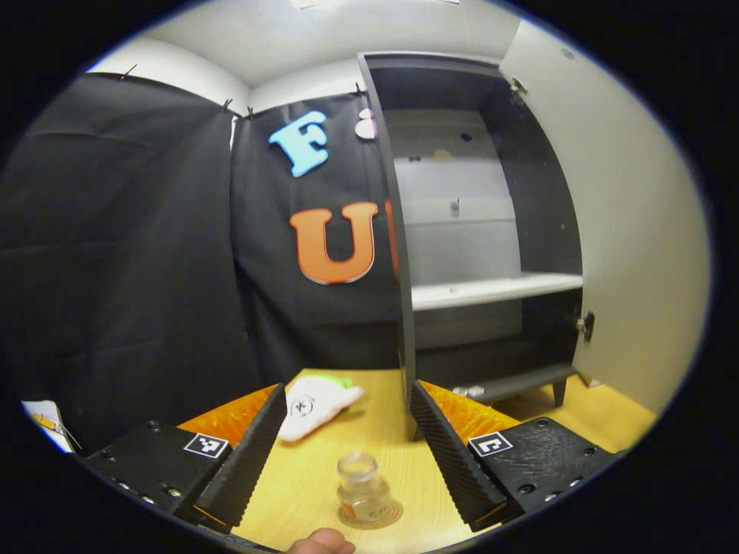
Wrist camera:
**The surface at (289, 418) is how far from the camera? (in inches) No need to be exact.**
16

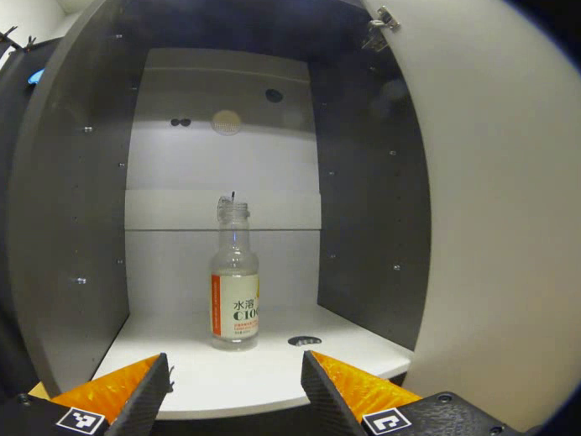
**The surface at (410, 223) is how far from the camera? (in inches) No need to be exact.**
11

